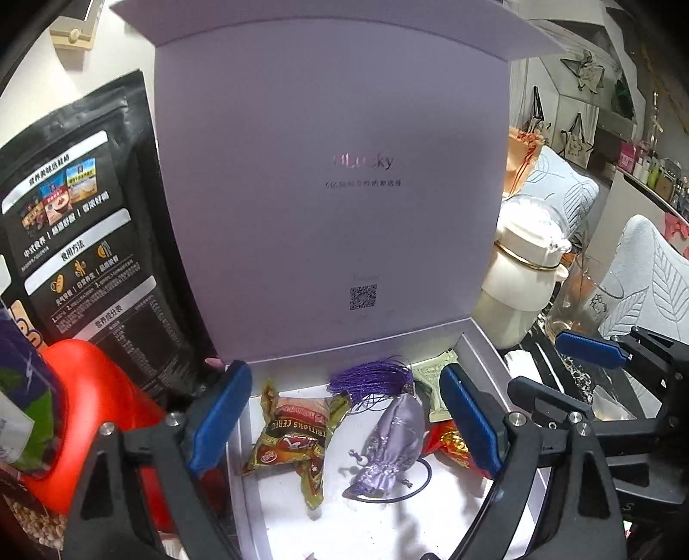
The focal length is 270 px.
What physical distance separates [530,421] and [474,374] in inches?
7.07

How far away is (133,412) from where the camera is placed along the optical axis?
3.36 inches

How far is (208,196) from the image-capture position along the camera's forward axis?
0.395ft

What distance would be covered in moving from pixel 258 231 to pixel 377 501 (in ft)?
0.684

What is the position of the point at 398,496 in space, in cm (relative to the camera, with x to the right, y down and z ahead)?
(4.4, 16.0, 15.7)

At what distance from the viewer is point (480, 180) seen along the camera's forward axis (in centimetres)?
15.1

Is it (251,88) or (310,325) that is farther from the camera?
(310,325)

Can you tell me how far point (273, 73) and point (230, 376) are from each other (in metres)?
0.139

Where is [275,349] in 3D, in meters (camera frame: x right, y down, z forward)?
(-0.051, 0.043, 0.190)

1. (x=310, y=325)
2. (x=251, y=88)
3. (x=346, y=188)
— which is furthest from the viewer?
(x=310, y=325)

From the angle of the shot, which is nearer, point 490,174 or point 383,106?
point 383,106

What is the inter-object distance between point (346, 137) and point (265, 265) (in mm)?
86

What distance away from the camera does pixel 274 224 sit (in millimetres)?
139

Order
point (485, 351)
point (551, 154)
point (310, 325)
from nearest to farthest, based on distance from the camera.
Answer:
point (310, 325) → point (485, 351) → point (551, 154)

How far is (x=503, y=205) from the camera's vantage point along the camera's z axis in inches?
7.94

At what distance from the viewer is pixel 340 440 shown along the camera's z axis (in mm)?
195

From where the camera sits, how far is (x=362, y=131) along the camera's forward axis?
12.1 centimetres

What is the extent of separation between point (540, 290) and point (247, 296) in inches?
9.60

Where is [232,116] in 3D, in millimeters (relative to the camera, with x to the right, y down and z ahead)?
(-54, -86, 101)

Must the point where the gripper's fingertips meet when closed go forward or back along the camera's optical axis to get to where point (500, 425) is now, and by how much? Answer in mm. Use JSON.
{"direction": "back", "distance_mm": 65}

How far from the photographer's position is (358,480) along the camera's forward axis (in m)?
0.140

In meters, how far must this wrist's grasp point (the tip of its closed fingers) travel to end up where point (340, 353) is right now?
0.079

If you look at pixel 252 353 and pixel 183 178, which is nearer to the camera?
pixel 183 178

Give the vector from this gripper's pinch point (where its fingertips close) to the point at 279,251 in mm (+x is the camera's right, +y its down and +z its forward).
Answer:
(-36, -58, 18)

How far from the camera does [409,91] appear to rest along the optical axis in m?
0.111

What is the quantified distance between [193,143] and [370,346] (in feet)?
0.623

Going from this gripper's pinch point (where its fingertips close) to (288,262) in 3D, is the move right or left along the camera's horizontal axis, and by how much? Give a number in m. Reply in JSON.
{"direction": "left", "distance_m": 0.032}
